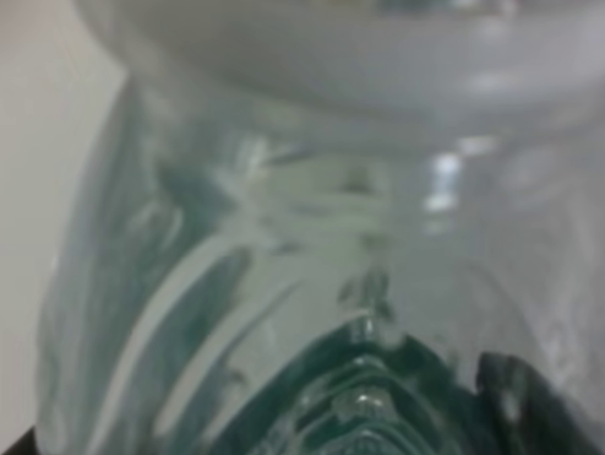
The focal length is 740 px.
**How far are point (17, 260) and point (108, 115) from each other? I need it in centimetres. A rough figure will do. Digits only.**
5

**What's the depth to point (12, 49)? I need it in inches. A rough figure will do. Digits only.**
8

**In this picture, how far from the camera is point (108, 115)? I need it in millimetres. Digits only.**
240

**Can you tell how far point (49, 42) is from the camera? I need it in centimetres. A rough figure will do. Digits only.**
21

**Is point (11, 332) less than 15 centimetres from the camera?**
no

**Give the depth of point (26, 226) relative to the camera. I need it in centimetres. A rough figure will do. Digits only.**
23

